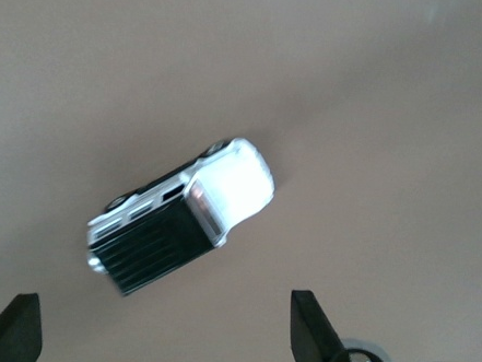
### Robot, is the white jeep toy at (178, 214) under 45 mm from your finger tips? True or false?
false

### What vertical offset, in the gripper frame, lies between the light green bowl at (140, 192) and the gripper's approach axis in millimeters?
I can't answer that: there isn't a light green bowl in the photo.

